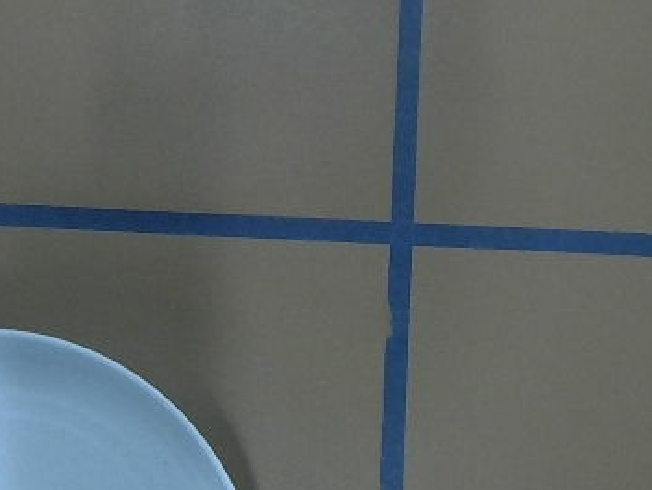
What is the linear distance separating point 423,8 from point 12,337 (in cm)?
22.9

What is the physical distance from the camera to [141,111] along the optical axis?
37.4 centimetres

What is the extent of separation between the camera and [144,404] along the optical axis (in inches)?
13.84

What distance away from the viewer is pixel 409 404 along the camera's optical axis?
0.38m

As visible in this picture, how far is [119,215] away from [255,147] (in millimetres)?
68

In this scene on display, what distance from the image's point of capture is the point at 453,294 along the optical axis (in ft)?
1.25

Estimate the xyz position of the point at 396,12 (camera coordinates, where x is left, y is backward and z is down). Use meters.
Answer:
(-0.031, -0.383, -0.104)

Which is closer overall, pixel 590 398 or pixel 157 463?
pixel 157 463

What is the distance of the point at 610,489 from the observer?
1.264 ft

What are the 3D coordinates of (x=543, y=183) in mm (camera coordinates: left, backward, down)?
(-94, -385, -27)

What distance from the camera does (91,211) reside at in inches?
14.66

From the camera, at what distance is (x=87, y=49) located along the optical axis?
37.3 cm

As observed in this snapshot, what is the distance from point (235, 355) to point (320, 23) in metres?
0.15

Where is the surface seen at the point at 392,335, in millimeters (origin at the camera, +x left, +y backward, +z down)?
(-28, -380, 39)

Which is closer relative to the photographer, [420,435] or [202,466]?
[202,466]

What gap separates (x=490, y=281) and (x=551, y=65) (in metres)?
0.10

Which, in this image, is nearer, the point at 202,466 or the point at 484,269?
the point at 202,466

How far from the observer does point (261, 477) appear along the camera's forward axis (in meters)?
0.38

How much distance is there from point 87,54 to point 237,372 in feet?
0.52

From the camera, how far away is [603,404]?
386 millimetres

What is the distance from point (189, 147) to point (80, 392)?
11.7 centimetres
